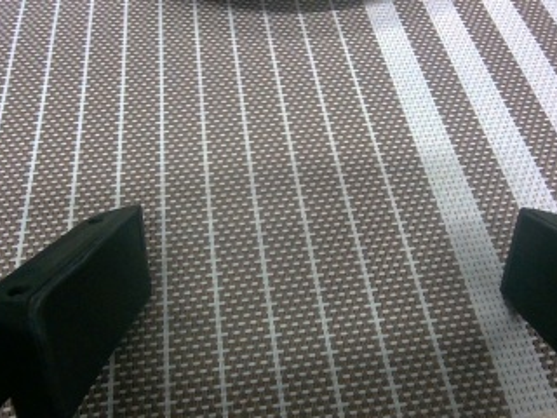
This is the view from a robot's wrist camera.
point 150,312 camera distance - 0.094 meters
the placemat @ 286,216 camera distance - 0.104 meters
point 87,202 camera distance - 0.107 meters
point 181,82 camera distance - 0.126 meters
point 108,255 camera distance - 0.073 meters
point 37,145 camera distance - 0.116 meters
